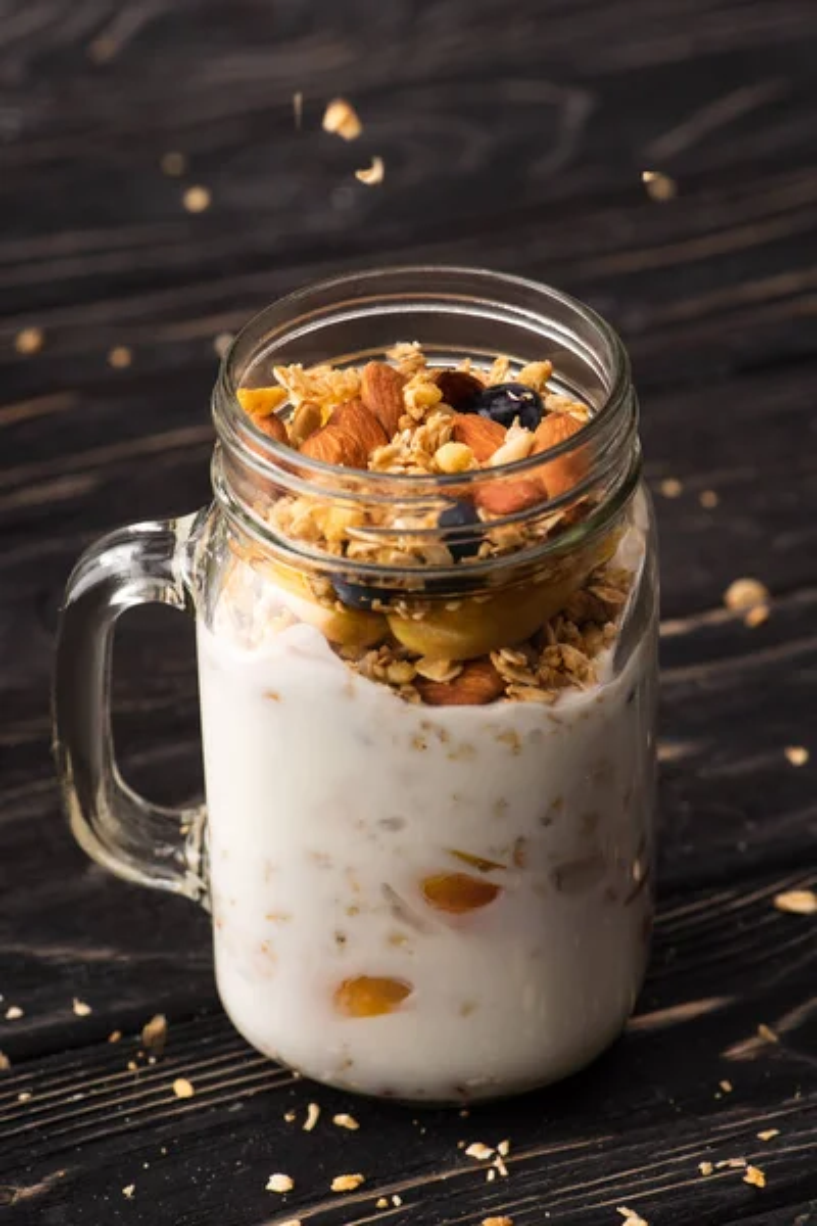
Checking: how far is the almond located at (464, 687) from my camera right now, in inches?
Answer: 22.6 inches
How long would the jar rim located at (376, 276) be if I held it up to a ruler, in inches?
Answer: 2.8 inches
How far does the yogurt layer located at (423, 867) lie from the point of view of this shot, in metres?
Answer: 0.596 metres
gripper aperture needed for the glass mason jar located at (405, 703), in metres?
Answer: 0.103 metres
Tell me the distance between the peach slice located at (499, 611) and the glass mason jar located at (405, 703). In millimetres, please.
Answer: 23 millimetres
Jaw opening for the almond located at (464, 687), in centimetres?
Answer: 1.3 centimetres
